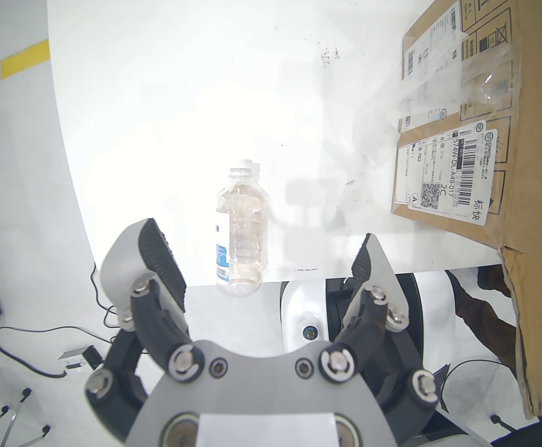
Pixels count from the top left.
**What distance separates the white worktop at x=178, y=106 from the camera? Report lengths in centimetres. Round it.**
approximately 28 cm

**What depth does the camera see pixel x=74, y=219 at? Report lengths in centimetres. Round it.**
approximately 102 cm

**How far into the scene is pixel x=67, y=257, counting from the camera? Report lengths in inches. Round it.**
approximately 42 in

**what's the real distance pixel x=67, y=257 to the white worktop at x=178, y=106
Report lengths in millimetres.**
approximately 1279 mm

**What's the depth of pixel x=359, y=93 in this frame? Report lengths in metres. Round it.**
approximately 0.26 m

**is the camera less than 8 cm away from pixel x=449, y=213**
no

